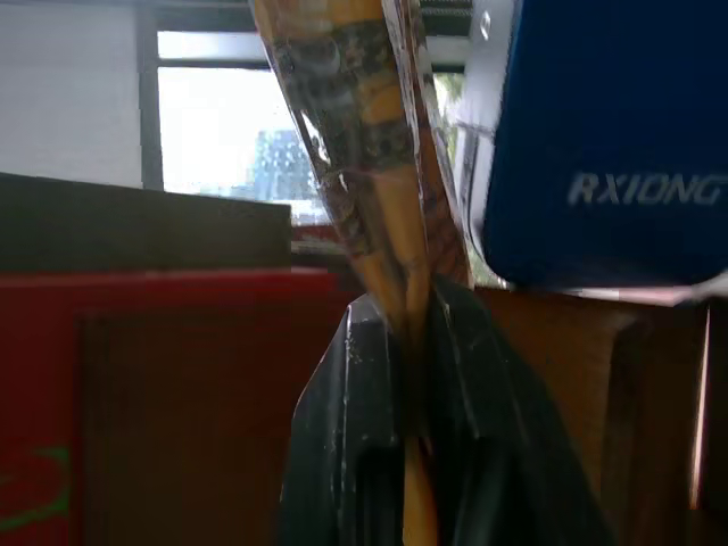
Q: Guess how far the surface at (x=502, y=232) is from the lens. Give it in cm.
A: Around 35.4 centimetres.
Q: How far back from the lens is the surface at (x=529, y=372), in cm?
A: The camera is 6.8 centimetres from the surface at (x=529, y=372).
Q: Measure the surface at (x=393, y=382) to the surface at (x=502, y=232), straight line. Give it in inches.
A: The distance is about 12.2 inches.
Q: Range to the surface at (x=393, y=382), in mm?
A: About 66 millimetres from the camera.
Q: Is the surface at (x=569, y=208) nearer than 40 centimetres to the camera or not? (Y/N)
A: Y
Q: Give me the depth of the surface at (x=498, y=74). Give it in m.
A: I'd estimate 0.313 metres.
